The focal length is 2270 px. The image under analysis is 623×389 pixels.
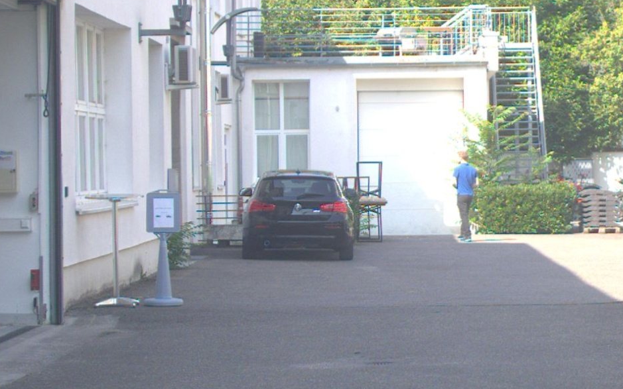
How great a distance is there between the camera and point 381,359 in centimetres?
1848

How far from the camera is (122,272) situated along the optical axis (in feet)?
84.8

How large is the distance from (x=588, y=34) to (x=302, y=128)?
1333 centimetres

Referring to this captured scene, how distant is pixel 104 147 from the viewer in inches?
1040

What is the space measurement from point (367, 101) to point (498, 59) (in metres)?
3.11

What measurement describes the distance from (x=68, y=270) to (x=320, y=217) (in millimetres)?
13494

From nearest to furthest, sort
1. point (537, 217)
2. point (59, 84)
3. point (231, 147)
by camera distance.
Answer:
point (59, 84) < point (231, 147) < point (537, 217)

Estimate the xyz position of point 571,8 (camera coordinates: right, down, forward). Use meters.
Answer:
(7.22, -5.15, 62.99)

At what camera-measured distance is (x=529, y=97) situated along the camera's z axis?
57750mm

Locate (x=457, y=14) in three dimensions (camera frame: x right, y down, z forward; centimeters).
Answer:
(412, -504, 6408)

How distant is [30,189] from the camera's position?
2218cm

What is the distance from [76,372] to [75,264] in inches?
199

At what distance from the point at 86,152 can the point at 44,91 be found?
96 centimetres

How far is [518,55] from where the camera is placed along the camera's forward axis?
5148 cm

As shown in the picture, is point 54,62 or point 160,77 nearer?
point 54,62

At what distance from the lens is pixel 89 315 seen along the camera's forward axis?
22.7m

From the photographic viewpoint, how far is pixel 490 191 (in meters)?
44.5

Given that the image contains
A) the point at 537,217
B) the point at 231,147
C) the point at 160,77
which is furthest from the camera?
the point at 537,217

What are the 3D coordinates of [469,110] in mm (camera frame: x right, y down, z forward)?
(3619, -1922, 52143)

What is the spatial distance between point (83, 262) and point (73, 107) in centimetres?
159

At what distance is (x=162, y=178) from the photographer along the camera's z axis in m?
29.1

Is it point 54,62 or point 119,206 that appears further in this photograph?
point 119,206

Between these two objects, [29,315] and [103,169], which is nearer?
[29,315]
